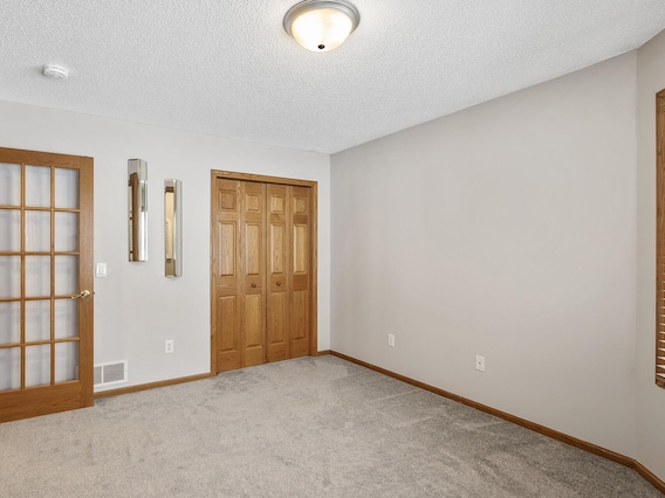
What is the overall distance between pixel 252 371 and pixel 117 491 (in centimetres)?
218

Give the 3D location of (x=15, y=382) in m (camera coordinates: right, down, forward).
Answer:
(-2.53, 1.07, 3.25)

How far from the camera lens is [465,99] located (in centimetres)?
316

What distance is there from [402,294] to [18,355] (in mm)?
3328

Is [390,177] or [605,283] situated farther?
[390,177]

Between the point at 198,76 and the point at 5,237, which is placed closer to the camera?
the point at 198,76

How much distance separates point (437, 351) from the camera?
11.9ft

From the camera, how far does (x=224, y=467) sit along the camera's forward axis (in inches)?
96.2

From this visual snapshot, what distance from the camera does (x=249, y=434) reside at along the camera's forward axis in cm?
286

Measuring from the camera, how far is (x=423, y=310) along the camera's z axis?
12.4 ft

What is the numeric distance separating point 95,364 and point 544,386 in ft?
11.9

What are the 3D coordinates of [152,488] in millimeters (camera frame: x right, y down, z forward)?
(-987, 1316, 2229)

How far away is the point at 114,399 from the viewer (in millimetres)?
3548

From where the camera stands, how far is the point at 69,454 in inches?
102

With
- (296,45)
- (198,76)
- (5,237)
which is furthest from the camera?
(5,237)

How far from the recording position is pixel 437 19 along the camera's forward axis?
203cm

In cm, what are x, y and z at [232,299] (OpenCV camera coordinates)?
(-109, 56, 442)

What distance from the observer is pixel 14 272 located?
3.25m

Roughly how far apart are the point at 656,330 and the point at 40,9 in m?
3.56

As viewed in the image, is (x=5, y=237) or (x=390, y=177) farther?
(x=390, y=177)

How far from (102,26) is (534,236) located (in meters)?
2.94

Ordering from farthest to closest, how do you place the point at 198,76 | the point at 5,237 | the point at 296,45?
the point at 5,237 > the point at 198,76 > the point at 296,45

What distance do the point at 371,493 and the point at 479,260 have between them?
6.29 ft
